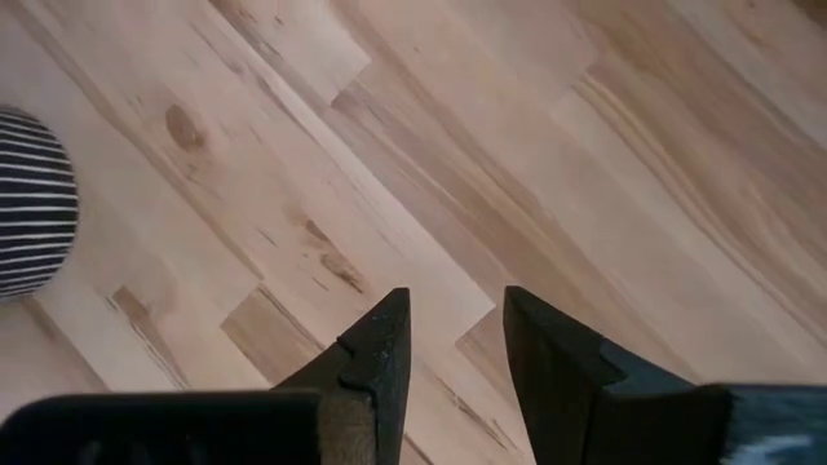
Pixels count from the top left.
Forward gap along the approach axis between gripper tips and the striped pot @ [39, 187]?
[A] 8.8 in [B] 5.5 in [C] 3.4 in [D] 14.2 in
B
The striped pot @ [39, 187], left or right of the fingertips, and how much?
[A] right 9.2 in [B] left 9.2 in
B
